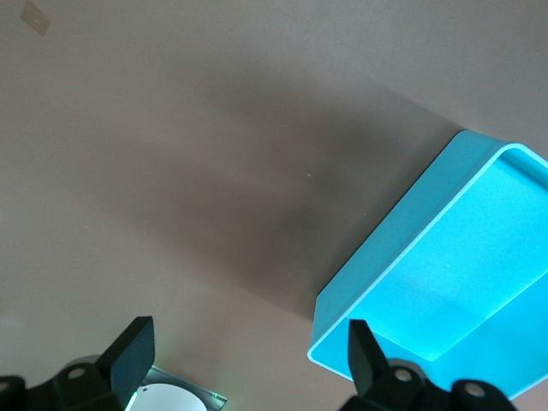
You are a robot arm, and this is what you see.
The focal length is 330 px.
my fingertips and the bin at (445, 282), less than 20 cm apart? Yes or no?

no

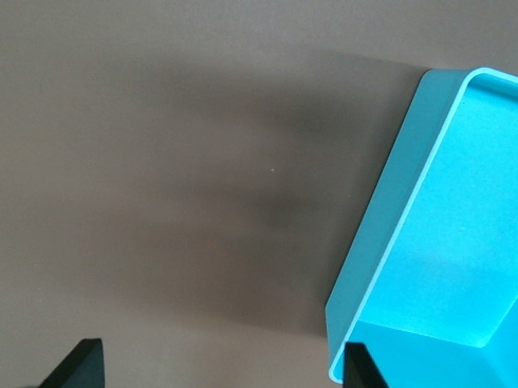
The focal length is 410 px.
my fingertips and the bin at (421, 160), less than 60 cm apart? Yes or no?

yes

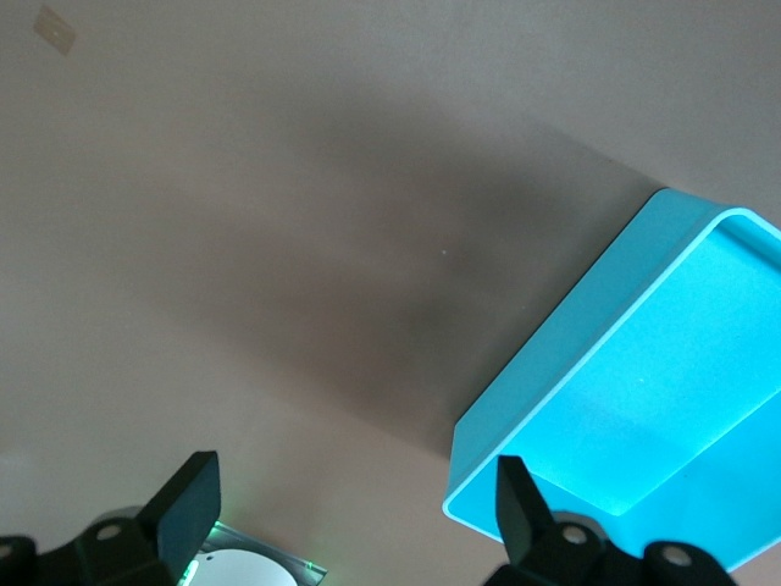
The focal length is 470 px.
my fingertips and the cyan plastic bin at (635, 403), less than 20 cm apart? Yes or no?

no

